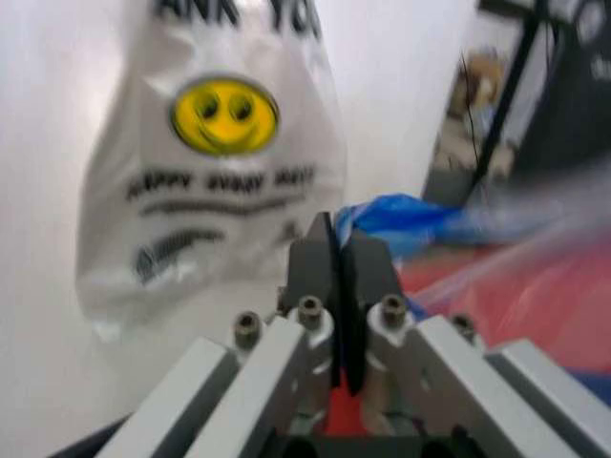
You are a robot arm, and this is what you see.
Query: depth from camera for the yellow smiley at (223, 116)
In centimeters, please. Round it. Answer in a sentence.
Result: The yellow smiley at (223, 116) lies at roughly 33 cm from the camera.
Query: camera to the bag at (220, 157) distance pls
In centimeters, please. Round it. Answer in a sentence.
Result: The bag at (220, 157) has a depth from the camera of 34 cm.
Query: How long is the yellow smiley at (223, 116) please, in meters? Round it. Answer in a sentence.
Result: The actual length of the yellow smiley at (223, 116) is close to 0.11 m.
